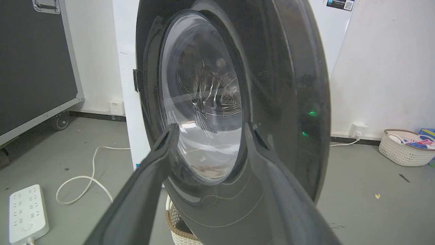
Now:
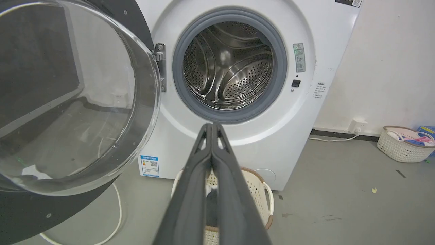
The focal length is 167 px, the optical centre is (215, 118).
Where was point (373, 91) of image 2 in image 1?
[372, 94]
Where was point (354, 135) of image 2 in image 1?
[355, 140]
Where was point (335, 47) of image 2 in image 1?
[330, 51]
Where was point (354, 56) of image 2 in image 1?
[351, 60]
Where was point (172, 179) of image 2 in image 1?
hidden
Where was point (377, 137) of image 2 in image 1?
[378, 141]
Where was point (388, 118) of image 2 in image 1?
[389, 122]
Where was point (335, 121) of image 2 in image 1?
[335, 126]
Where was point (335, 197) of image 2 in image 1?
[337, 204]
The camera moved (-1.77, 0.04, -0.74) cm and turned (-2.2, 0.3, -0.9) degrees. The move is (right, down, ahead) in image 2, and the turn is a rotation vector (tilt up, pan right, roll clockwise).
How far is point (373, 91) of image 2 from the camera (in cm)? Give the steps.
Same point in image 1: (372, 94)
Lens distortion: too large to triangulate
Depth ≈ 102.8 cm
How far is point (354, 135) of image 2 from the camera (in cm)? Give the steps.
Same point in image 1: (355, 140)
Lens distortion: too large to triangulate
Depth ≈ 116.5 cm
